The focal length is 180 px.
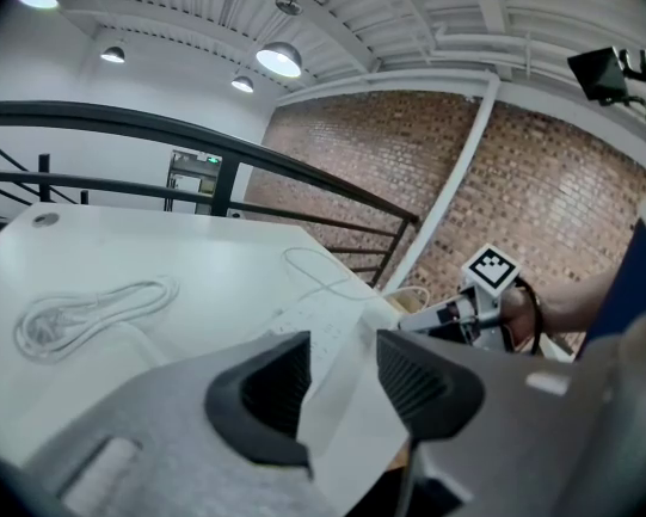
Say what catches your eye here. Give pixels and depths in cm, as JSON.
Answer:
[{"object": "strip", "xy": [317, 324], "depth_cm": 28.3}]

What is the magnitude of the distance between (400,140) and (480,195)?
107.1 centimetres

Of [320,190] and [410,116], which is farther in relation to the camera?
[320,190]

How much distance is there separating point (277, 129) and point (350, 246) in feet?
13.220

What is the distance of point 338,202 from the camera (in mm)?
2360

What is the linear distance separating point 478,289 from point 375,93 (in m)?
2.891

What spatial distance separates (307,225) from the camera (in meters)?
2.847

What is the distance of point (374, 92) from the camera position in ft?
6.057

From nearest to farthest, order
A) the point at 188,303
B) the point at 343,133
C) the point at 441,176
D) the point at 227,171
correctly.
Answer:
the point at 188,303 < the point at 227,171 < the point at 441,176 < the point at 343,133

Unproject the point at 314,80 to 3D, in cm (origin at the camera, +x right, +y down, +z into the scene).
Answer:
(-25.4, -396.6, 293.1)

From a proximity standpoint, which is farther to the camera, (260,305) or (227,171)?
(227,171)

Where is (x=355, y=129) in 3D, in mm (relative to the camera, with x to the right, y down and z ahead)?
(437, -1812, 2128)

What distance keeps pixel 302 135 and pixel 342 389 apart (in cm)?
394.0

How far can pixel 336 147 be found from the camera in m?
2.411

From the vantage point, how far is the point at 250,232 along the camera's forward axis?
0.485m

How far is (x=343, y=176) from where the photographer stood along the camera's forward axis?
2311 mm

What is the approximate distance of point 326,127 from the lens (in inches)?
101.47

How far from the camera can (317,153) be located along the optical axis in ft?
9.022
